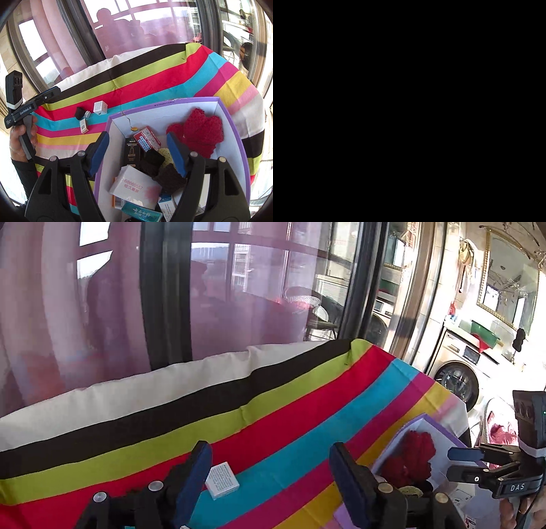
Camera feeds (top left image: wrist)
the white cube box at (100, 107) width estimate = 6 cm
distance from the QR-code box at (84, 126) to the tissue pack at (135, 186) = 31 cm
